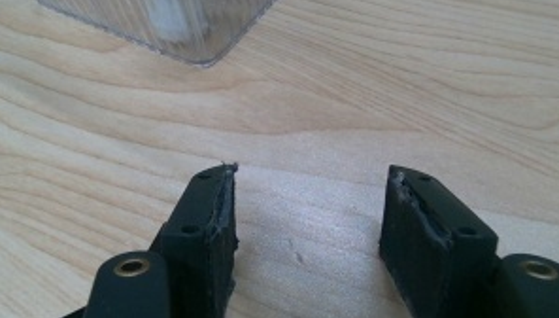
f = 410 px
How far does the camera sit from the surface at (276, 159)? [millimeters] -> 127 millimeters.
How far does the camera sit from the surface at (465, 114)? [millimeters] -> 131 millimeters.
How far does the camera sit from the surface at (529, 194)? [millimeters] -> 114 millimeters.
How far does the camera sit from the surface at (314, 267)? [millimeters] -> 107 millimeters.
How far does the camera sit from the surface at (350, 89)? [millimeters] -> 141 millimeters.
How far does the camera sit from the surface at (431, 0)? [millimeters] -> 163 millimeters.
